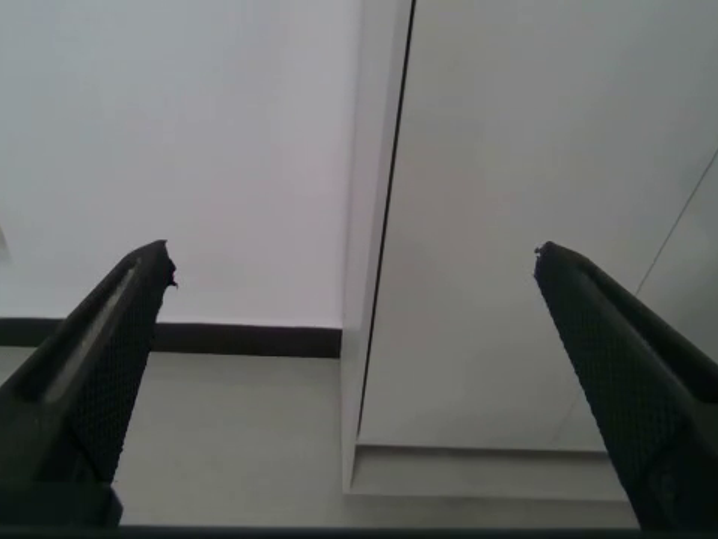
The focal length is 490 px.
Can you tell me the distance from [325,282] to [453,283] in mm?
284

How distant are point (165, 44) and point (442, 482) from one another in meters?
0.57

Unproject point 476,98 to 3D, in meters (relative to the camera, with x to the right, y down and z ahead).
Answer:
(0.069, -0.102, 0.298)

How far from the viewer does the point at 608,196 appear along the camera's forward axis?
0.35 metres

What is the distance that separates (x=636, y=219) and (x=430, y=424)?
0.27m

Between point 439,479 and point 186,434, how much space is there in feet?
1.03

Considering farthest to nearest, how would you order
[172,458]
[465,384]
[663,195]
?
[172,458] > [465,384] > [663,195]

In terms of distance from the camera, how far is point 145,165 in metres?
0.53

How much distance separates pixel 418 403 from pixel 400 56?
0.32 metres

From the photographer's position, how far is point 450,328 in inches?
16.28

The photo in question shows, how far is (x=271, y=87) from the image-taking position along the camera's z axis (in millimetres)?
497

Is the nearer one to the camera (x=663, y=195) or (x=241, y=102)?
(x=663, y=195)

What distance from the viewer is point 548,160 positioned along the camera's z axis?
32.8cm

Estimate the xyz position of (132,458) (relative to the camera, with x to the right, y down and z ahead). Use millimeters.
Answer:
(-277, 230, 566)

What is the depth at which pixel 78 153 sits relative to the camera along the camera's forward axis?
0.52 metres

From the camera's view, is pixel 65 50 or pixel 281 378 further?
pixel 281 378

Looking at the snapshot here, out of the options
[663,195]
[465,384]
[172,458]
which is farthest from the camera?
[172,458]

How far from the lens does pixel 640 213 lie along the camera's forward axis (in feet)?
1.17

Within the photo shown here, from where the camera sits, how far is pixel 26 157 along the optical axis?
51.4 centimetres

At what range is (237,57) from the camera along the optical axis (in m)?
0.48

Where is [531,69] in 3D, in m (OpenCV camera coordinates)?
(0.099, -0.116, 0.293)

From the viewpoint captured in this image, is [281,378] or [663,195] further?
[281,378]

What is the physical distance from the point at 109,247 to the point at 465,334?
1.449ft
